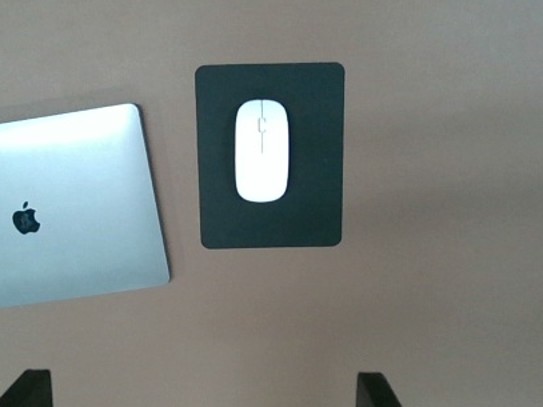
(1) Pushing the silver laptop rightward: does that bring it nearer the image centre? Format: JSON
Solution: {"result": "yes"}
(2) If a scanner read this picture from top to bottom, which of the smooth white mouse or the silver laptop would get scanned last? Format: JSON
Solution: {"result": "the silver laptop"}
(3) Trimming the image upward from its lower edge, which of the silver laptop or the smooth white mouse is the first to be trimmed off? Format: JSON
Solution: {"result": "the silver laptop"}
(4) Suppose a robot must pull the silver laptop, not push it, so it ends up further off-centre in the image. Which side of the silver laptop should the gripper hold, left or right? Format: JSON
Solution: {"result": "left"}
